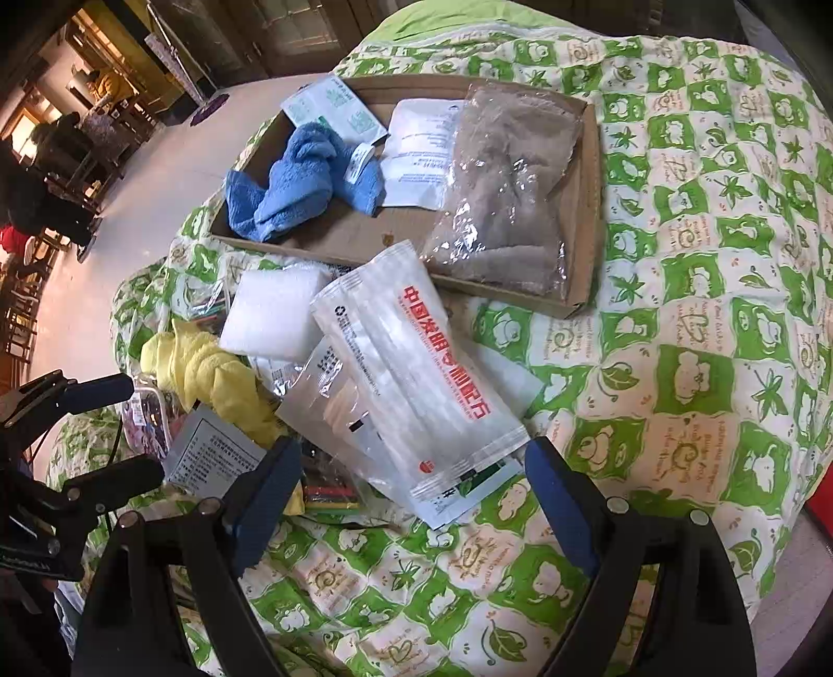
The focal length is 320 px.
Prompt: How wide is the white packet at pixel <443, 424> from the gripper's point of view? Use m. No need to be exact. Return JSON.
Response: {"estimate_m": 0.06}

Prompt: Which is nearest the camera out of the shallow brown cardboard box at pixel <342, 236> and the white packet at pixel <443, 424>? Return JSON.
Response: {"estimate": "white packet"}

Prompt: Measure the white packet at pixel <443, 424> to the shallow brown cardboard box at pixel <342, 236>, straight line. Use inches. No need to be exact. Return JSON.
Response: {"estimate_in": 6}

